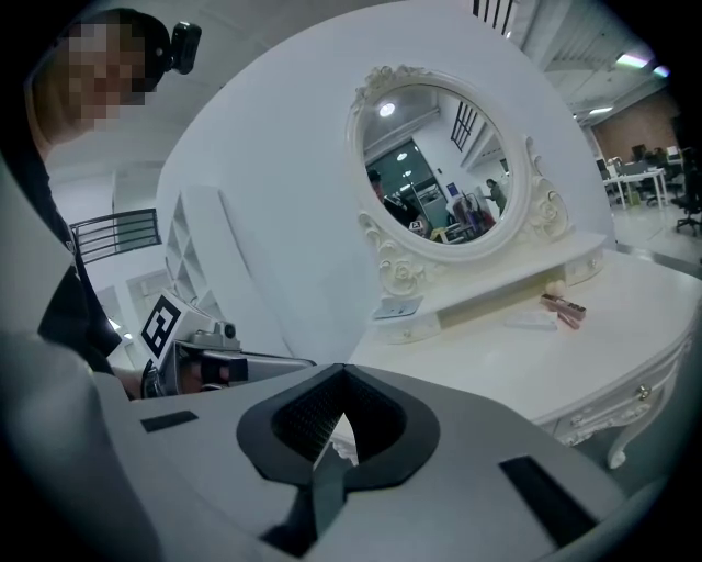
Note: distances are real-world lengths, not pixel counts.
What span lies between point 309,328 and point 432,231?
2.310 feet

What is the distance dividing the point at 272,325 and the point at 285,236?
514 mm

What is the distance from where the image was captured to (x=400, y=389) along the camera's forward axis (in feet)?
0.218

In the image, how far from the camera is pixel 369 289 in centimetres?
64.0

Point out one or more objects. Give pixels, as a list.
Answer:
- tube (565, 308)

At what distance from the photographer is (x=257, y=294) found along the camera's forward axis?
0.876 metres

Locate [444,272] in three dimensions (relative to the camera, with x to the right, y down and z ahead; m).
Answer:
(0.303, -0.029, 0.479)

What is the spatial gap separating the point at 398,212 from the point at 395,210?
0.54 inches

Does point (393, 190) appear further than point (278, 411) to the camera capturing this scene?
Yes

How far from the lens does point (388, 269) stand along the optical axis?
0.545 metres

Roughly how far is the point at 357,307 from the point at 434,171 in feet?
1.940

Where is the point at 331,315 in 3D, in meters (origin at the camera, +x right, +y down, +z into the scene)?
(-0.076, 0.154, 0.745)

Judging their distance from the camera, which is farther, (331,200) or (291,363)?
(331,200)

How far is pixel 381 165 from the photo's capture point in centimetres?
51.1

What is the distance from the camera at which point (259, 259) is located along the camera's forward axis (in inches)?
32.89

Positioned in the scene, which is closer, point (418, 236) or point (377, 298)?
point (418, 236)

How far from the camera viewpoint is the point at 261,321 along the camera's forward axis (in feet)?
2.803

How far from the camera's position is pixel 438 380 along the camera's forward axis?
284mm
